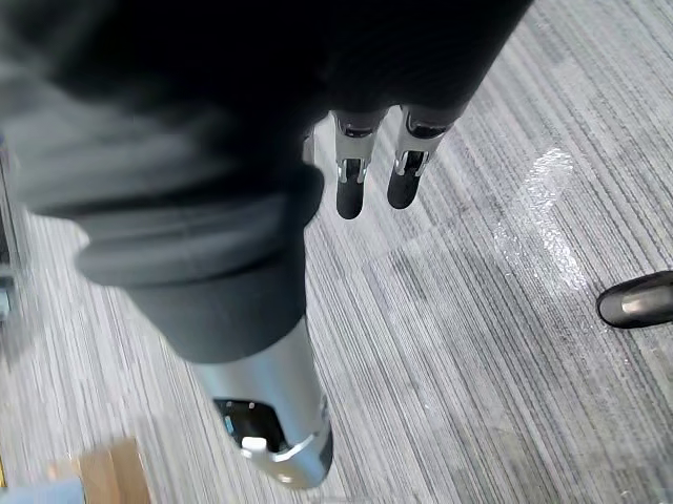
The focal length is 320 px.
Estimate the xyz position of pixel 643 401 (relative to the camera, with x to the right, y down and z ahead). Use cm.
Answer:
(47.6, 21.0, 46.3)

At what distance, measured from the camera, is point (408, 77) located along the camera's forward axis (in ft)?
0.207

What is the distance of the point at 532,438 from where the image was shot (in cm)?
52.9

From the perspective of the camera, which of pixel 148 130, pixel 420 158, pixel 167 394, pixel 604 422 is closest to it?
pixel 148 130

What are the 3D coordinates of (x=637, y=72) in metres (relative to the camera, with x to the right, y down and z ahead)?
(0.506, -0.309, 0.499)

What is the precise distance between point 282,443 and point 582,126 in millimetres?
676

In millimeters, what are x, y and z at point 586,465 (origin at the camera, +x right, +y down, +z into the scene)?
(409, 321, 488)

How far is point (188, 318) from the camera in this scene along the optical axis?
74mm

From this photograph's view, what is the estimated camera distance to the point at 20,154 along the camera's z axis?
0.048 m

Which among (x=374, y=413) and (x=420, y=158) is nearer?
(x=420, y=158)

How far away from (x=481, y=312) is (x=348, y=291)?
0.820ft

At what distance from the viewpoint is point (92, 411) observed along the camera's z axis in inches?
52.30

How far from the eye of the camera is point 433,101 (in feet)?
0.266

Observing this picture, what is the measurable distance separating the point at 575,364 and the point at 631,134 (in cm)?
37.7

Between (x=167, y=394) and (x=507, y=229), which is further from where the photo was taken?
(x=167, y=394)

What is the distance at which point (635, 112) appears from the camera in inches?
19.39

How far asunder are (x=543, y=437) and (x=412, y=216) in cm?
44.5

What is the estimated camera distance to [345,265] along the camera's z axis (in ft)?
2.154

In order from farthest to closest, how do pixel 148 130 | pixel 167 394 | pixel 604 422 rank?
pixel 167 394 → pixel 604 422 → pixel 148 130

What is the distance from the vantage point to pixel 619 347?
1.573ft

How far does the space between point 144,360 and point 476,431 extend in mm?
1039

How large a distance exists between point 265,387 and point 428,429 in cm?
56.6
